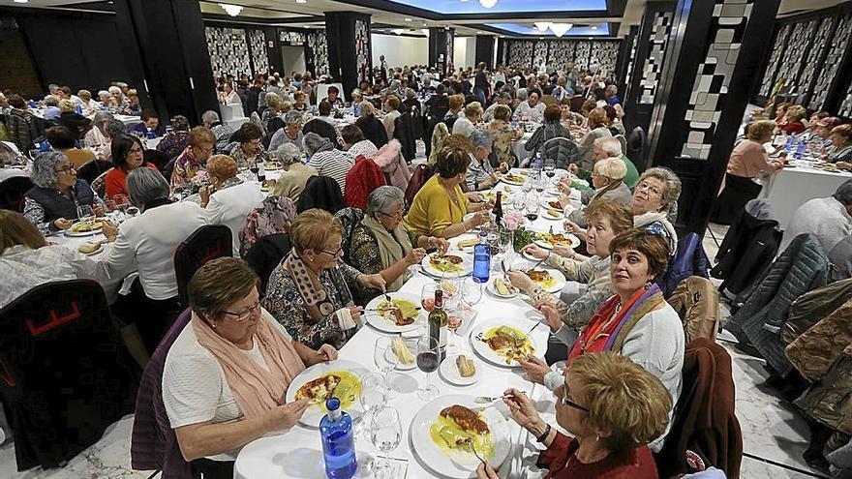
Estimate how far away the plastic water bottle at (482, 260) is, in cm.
242.6
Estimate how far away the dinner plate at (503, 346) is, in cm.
189.2
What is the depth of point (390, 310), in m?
2.082
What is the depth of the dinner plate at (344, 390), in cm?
164.1
